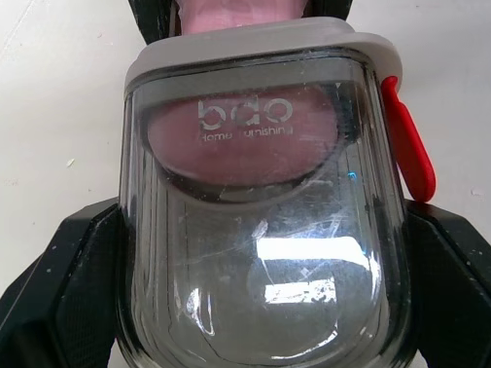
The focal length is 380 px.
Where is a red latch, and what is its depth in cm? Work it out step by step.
Pixel: (407, 142)
Endpoints: (382, 84), (429, 200)
Span in pixels = √((429 - 382)² + (200 - 84)²) = 125 px
Physical span ≈ 3.1 cm
Depth = focal length × physical span / span in pixels = 380 × 3.1 / 125 = 9.4 cm
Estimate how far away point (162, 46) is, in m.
0.100
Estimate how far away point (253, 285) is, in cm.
7.8
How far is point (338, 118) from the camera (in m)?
0.087
